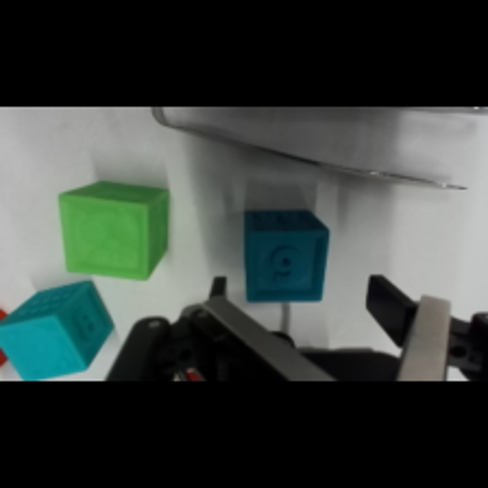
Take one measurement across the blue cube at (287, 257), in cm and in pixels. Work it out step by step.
Real size: about 5.3 cm
Edge pixels: (247, 257), (325, 257)
Size in pixels = 325 - 247 = 78 px
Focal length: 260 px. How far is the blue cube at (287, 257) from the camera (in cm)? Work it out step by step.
Distance = focal length * real size / size in pixels = 260 * 5.3 / 78 = 17.7 cm
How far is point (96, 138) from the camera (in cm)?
19.6
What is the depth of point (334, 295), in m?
0.25
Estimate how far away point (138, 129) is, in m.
0.19
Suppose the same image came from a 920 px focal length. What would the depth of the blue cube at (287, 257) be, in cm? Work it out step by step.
Distance = focal length * real size / size in pixels = 920 * 5.3 / 78 = 62.5 cm
